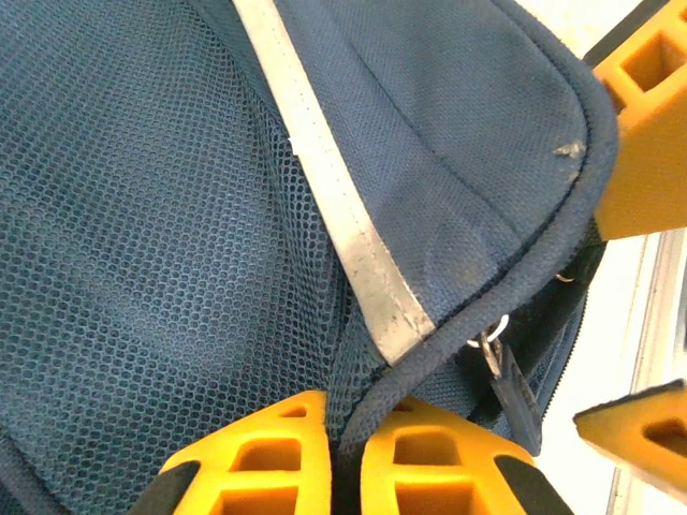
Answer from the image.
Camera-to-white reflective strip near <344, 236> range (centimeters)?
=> 8.6 centimeters
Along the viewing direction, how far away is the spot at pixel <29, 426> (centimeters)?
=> 9.7 centimeters
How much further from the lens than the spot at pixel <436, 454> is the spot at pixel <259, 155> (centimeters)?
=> 5.7 centimeters
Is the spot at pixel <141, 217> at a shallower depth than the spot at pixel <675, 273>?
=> Yes
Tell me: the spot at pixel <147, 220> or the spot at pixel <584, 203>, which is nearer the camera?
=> The spot at pixel <584, 203>
